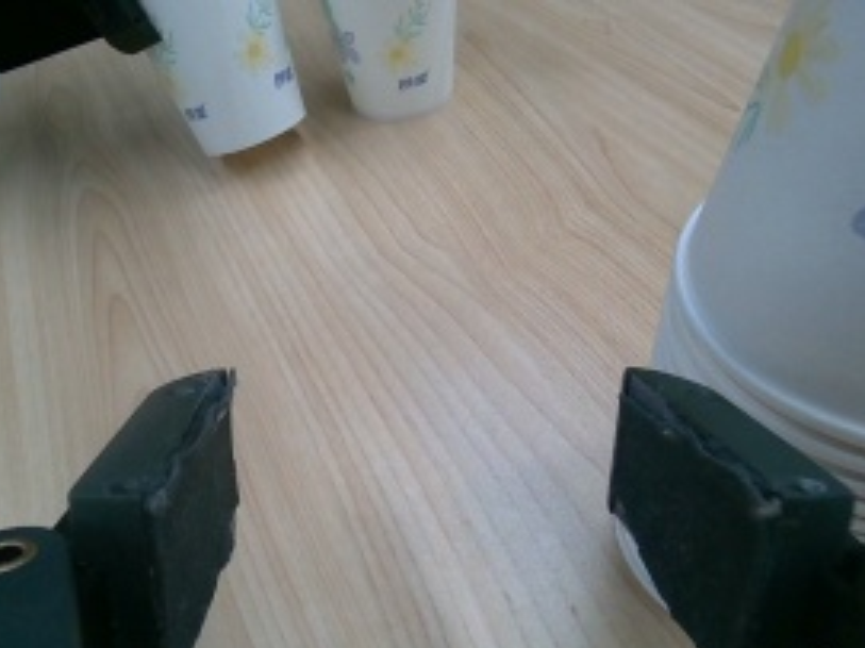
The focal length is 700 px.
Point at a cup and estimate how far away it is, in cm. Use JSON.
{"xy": [391, 33], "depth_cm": 30.5}
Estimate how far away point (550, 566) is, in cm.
19.4
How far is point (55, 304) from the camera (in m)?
0.297
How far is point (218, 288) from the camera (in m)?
0.287
